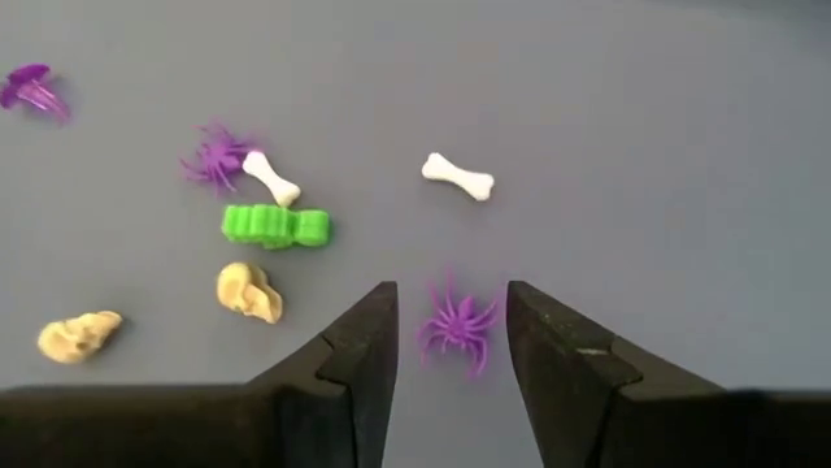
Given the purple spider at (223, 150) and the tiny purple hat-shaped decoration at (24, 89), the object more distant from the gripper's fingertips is the tiny purple hat-shaped decoration.
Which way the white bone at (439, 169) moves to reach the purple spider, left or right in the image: left.
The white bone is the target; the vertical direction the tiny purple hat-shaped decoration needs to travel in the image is down.
